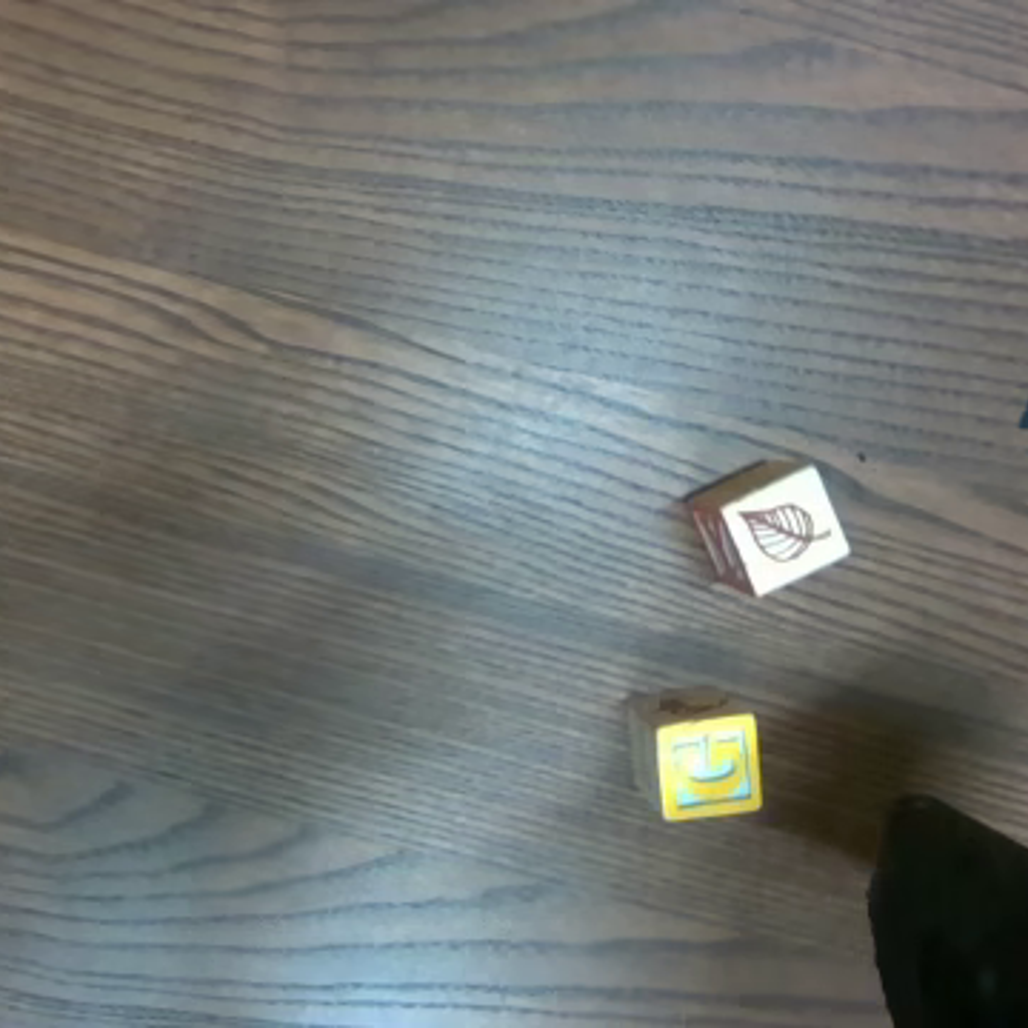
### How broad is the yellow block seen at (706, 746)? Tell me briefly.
Probably around 3.0 centimetres.

